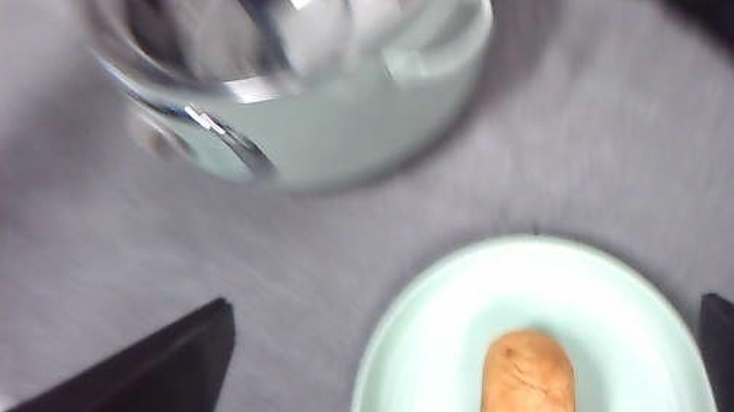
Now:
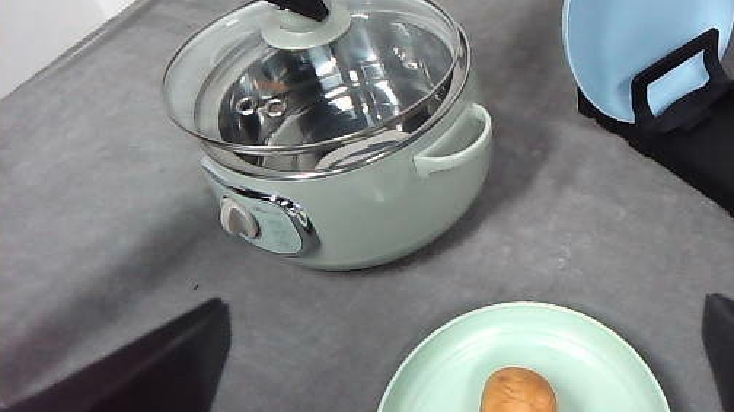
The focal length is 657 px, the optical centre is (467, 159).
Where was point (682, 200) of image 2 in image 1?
[730, 93]
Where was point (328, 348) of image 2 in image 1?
[296, 284]
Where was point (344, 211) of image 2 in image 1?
[300, 137]
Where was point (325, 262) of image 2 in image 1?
[282, 186]
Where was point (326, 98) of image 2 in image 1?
out of view
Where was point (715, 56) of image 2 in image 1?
out of view
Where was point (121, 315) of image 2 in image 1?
[43, 235]
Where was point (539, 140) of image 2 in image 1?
out of view
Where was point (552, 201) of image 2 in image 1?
[566, 92]
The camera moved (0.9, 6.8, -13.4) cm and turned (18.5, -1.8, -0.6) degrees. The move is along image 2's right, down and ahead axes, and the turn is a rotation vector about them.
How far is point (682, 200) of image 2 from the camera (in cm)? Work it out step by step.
Match in image 1: (730, 93)
Lens distortion: small
Without the rotation = (730, 93) rotated by (-18.5, 1.8, 0.6) degrees = (760, 311)
Shift in y = 311 − 200 = 111 px
Pixels from centre = 311 − 159 = 152 px
Depth = (focal length × move down − pixels from centre × move ahead) ÷ shift = (657 × 6.8 − 152 × (-13.4)) ÷ 111 = (4467.6 − (-2036.8)) ÷ 111 = 6504.4 ÷ 111 = 58.6 cm
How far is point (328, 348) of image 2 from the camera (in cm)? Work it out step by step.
Match in image 1: (296, 284)
Lens distortion: small
Without the rotation = (296, 284) rotated by (-18.5, 1.8, 0.6) degrees = (296, 523)
Shift in y = 523 − 348 = 175 px
Pixels from centre = 523 − 159 = 364 px
Depth = (focal length × move down − pixels from centre × move ahead) ÷ shift = (657 × 6.8 − 364 × (-13.4)) ÷ 175 = (4467.6 − (-4877.6)) ÷ 175 = 9345.2 ÷ 175 = 53.4 cm
